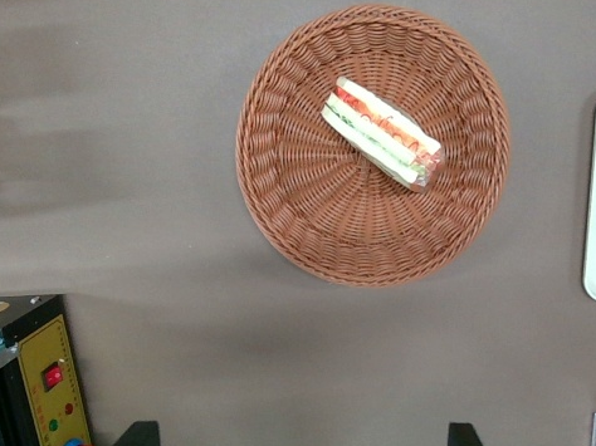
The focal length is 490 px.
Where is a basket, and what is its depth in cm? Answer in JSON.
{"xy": [317, 217], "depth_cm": 58.2}
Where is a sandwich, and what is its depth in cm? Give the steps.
Pixel: (381, 133)
Edges: (365, 154), (398, 111)
Apparent size = sqrt((398 - 365)^2 + (154 - 111)^2) = 54 px
Actual size ≈ 5.1 cm
Depth = focal length * actual size / apparent size = 490 * 5.1 / 54 = 46.3 cm
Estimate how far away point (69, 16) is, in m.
0.52
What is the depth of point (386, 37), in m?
0.51
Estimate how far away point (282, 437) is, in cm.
67.3
